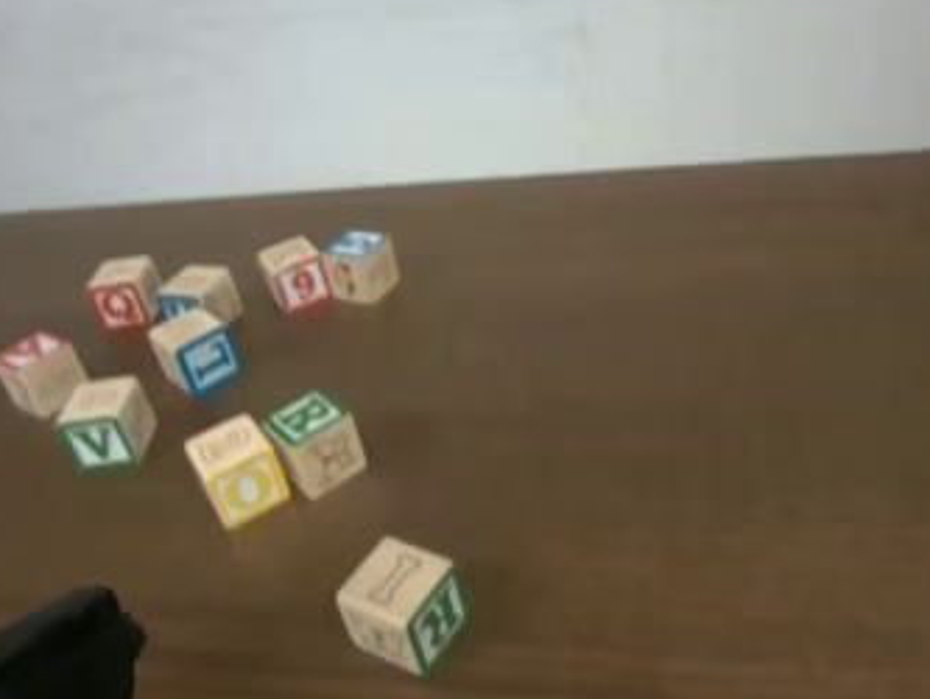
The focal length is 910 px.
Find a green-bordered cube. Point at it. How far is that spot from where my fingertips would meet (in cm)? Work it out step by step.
Where the fingertips would meet: pixel (554, 640), depth ≈ 9.5 cm
Green-bordered cube: pixel (406, 605), depth ≈ 29.9 cm
Forward = object depth − fingertip depth = 29.9 − 9.5 = 20.4 cm
Right of the fingertips ≈ -4.9 cm
Down from the fingertips ≈ 6.3 cm
Straight-line distance = √(forward² + right² + down²) = √(20.4² + (-4.9)² + 6.3²) = 21.9 cm
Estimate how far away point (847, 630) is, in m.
0.30
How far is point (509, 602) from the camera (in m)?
0.33
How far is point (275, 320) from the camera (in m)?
0.52
